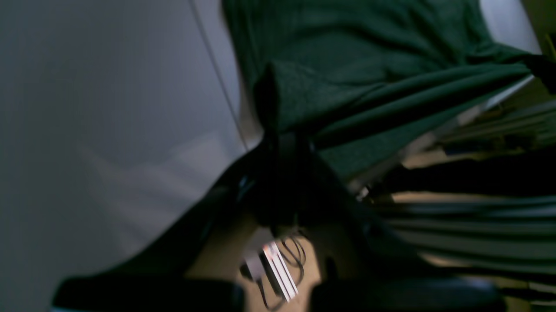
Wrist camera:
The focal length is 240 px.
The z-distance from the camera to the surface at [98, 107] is 17.6 centimeters.
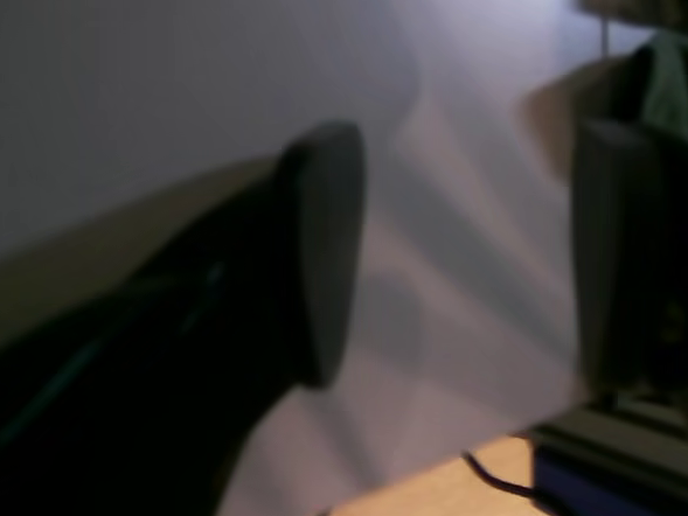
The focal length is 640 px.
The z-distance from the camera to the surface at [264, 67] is 11.8 centimeters.
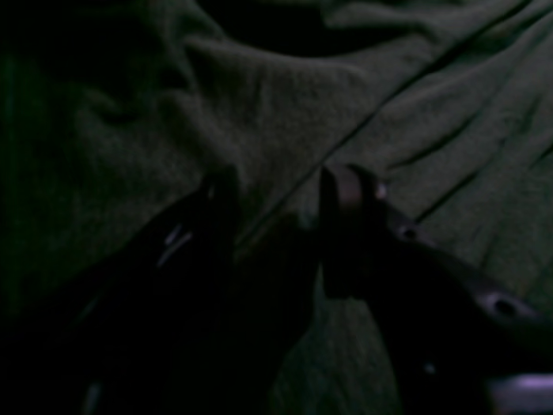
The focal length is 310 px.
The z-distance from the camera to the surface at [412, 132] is 15.8 centimeters.
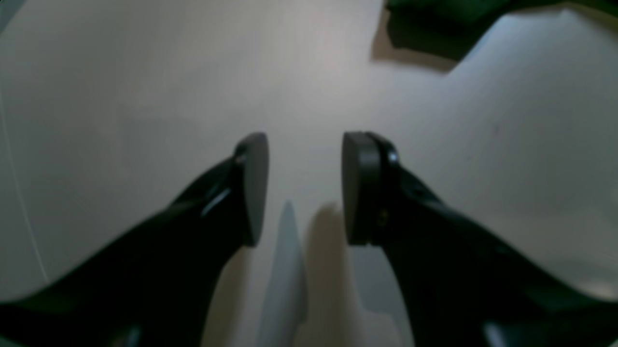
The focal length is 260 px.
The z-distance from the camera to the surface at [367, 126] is 13.6 centimeters.
